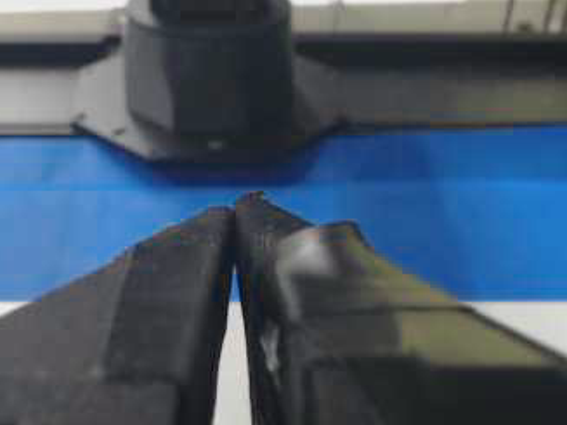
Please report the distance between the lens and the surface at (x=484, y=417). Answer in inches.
around 3.3 inches
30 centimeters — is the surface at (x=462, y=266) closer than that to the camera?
no
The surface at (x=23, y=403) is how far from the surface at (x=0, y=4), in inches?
around 50.1 inches
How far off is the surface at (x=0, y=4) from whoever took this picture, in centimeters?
around 128.9 centimeters
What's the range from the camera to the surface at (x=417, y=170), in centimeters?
around 77.8 centimeters
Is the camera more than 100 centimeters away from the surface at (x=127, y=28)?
no
